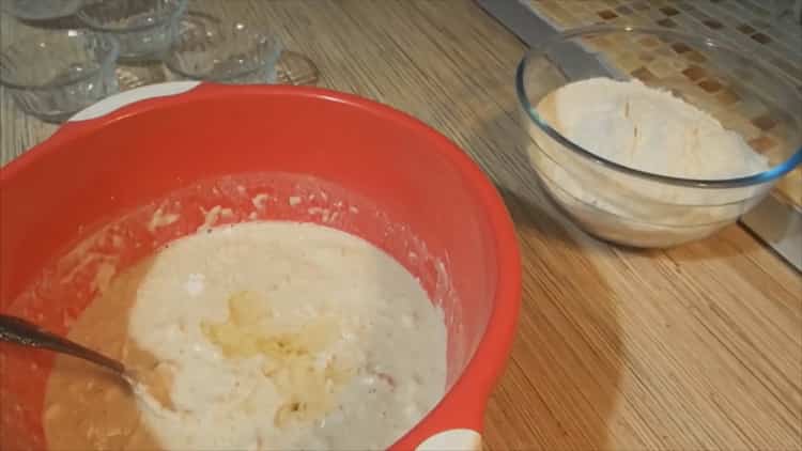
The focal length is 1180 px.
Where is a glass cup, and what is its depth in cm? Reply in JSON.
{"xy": [225, 52], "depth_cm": 97.1}
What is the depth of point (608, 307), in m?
0.79
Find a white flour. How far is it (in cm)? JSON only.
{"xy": [643, 149], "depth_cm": 80.1}
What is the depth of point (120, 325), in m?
0.77
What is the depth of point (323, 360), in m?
0.74
